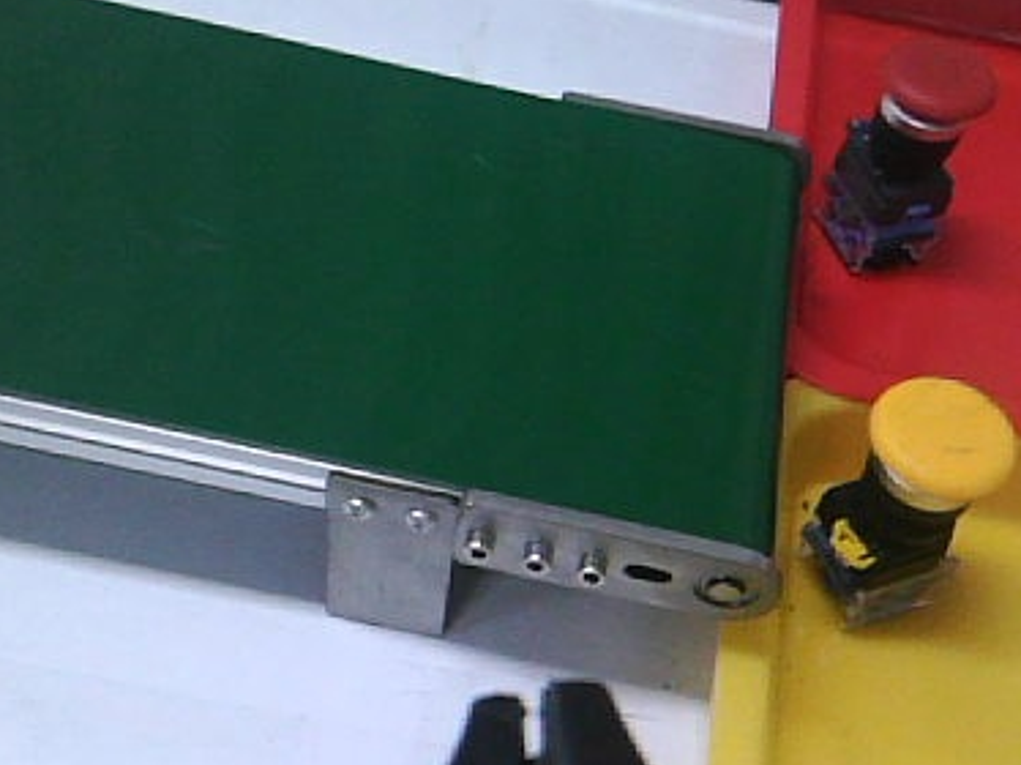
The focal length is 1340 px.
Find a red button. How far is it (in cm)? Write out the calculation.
Location: (937, 77)
Edges: (885, 81), (995, 81)
Span in pixels = 995 - 885 = 110 px
Physical span: about 3.5 cm
Depth = focal length * physical span / span in pixels = 1340 * 3.5 / 110 = 42.6 cm
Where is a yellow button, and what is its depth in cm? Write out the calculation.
Location: (937, 433)
Edges: (915, 382), (973, 499)
Span in pixels = sqrt((973 - 915)^2 + (499 - 382)^2) = 131 px
Physical span: about 3.5 cm
Depth = focal length * physical span / span in pixels = 1340 * 3.5 / 131 = 35.8 cm
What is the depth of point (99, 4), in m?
0.41
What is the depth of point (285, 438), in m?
0.33
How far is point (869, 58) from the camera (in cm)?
55.6
